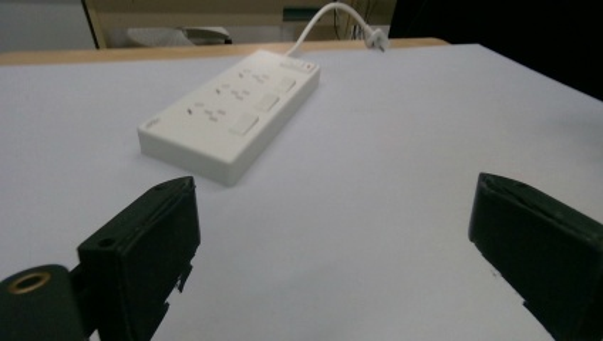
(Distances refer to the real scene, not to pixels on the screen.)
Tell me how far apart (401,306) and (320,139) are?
168 millimetres

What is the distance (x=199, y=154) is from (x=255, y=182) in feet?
0.156

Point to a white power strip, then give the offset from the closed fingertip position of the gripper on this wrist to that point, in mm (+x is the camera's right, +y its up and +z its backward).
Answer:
[231, 115], offset (-71, 54, -156)

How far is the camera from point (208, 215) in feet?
0.703

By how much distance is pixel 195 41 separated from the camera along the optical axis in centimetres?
186.8

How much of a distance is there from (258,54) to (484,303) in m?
0.339

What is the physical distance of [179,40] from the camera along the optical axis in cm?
167.5

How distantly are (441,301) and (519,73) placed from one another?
530 millimetres

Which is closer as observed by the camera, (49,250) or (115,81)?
(49,250)

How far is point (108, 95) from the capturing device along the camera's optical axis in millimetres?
310

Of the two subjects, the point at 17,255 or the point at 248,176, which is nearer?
the point at 17,255

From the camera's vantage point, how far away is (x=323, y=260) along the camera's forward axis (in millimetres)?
199

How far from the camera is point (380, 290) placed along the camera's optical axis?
0.188m

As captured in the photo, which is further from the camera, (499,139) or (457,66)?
(457,66)

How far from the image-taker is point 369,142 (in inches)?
12.14

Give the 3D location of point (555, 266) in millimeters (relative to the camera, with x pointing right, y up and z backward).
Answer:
(55, -21, -65)

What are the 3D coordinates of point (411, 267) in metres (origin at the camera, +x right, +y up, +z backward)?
(0.074, -0.065, -0.203)

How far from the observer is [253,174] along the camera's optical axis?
0.252 meters
